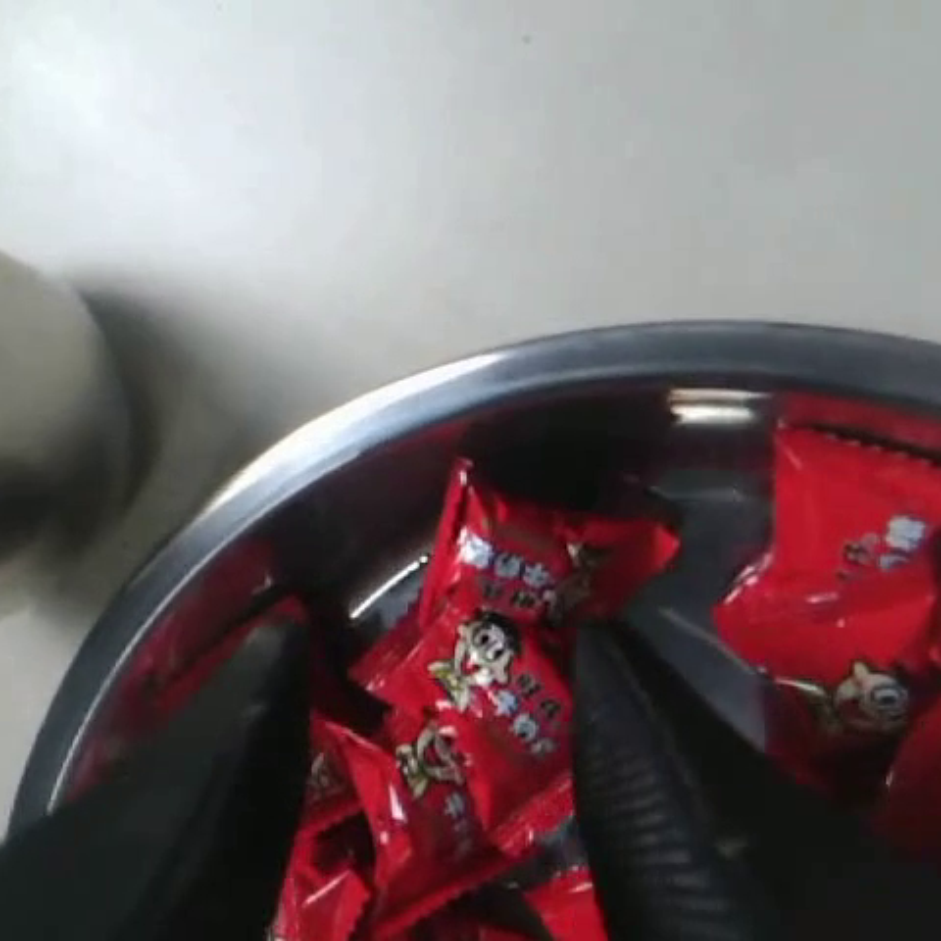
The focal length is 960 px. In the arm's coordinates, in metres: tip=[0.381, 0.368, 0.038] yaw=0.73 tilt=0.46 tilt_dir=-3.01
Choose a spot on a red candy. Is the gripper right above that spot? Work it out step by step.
Red candy: pixel (483, 710)
Going straight down, the gripper lands at: (522, 614)
Offset right in the picture: about -0.005 m
Offset up in the picture: about -0.017 m
Picture right, in the arm's axes = (cos(yaw), sin(yaw)) = (cos(0.73), sin(0.73)) = (0.745, 0.667)
Picture up, in the arm's axes = (-sin(yaw), cos(yaw)) = (-0.667, 0.745)
Move = offset right * picture right + offset up * picture up = -0.005 * (0.745, 0.667) + (-0.017) * (-0.667, 0.745) = (0.008, -0.016) m
Goal = tip + move = (0.381, 0.368) + (0.008, -0.016) = (0.389, 0.352) m
Length of the move = sqrt(0.008^2 + (-0.016)^2) = 0.018 m
Lined up (within 0.02 m)? 0.018 < 0.02, so yes
